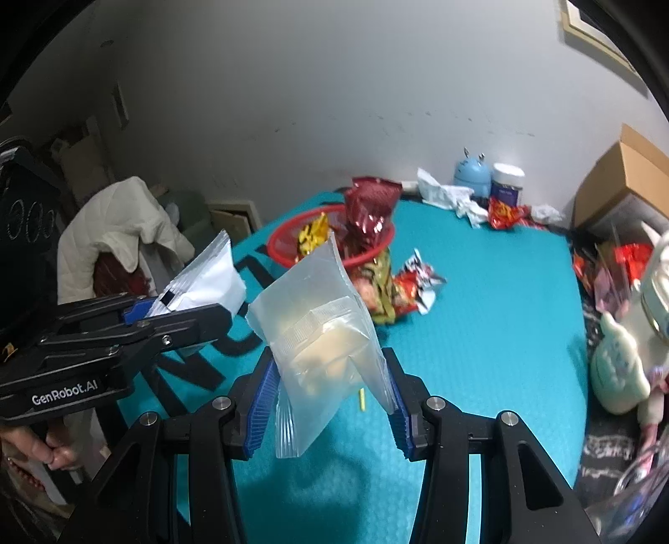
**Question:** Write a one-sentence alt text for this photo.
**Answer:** A black gripper holds a translucent plastic bag over a teal surface, with shiny wrapped packets, a basket and a cardboard box beyond it.

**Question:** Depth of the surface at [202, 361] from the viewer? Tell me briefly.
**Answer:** Roughly 0.281 metres.

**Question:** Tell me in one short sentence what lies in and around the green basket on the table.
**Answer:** The basket is actually red, and shiny wrapped packets lie in and around it.

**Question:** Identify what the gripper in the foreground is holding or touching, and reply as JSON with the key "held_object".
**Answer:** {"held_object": "translucent plastic bag with something pale inside"}

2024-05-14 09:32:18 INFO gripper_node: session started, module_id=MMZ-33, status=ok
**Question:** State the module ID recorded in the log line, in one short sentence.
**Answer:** The module ID in the log line is MMZ-33.

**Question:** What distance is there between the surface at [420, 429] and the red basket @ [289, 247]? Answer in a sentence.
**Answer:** It's about 0.361 metres.

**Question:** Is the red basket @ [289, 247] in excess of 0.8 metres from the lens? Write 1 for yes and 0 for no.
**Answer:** 0

